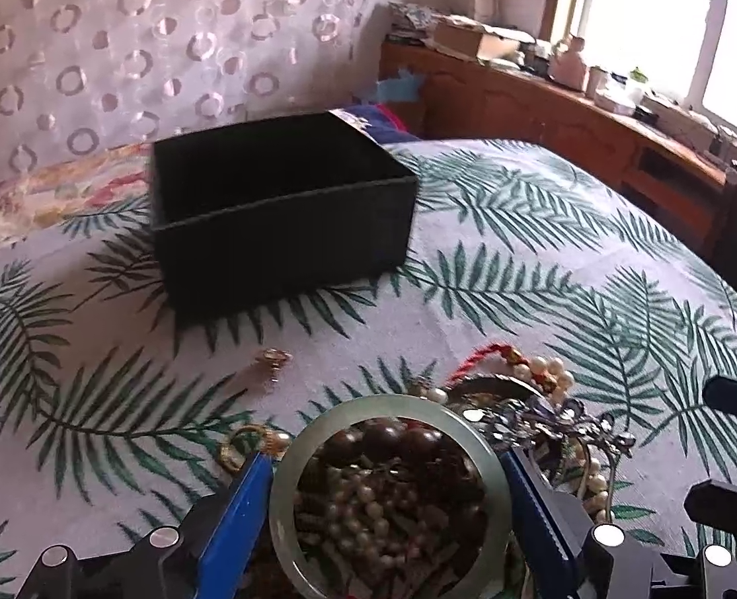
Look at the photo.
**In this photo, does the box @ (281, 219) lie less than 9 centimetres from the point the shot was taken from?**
No.

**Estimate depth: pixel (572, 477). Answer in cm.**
13.9

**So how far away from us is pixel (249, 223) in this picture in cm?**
16.7

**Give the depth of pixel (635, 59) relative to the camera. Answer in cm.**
127.3

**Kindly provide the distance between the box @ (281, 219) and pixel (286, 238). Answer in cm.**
1.1

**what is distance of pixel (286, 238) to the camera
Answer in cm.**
18.1

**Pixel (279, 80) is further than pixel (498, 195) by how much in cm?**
150.6

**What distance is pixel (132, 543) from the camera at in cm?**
10.7

